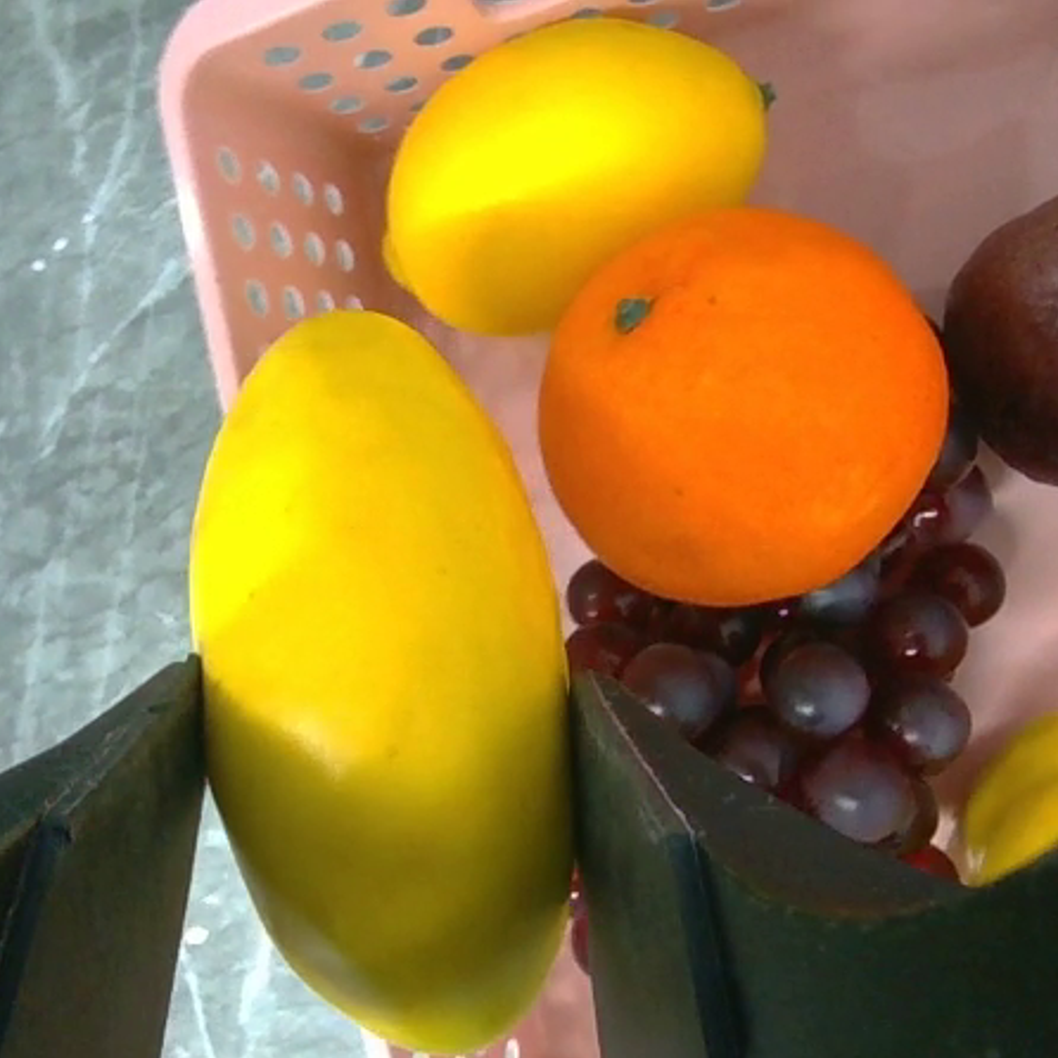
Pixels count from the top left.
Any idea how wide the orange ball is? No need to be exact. 7 cm or so.
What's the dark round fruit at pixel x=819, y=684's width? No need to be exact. Approximately 2 cm.
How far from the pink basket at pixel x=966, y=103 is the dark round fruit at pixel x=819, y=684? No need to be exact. That's roughly 14 cm.
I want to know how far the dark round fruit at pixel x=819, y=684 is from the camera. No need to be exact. It's 21 cm away.
